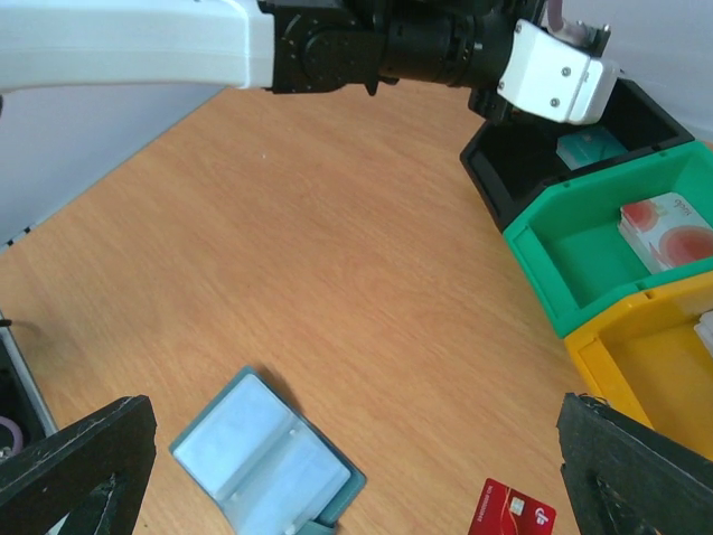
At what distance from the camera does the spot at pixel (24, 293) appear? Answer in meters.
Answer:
0.579 m
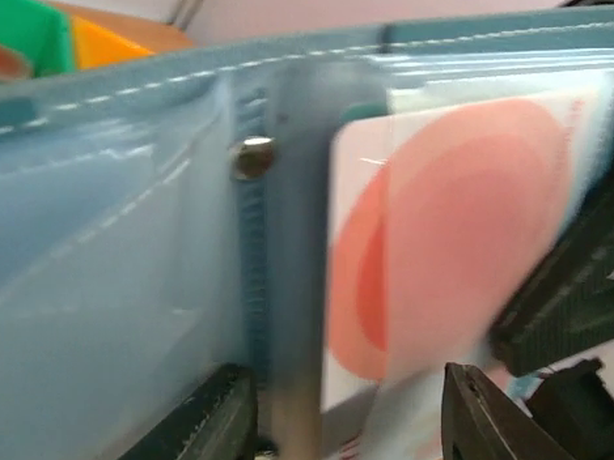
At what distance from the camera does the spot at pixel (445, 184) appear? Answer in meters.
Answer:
0.078 m
